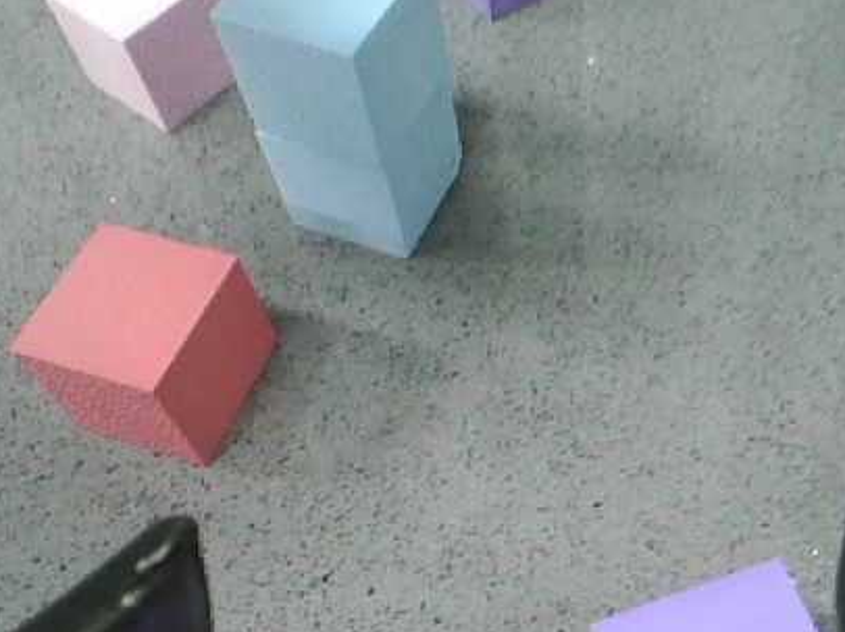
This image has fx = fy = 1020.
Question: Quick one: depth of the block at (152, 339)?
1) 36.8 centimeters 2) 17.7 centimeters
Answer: 1

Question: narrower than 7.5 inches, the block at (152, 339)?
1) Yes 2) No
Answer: 1

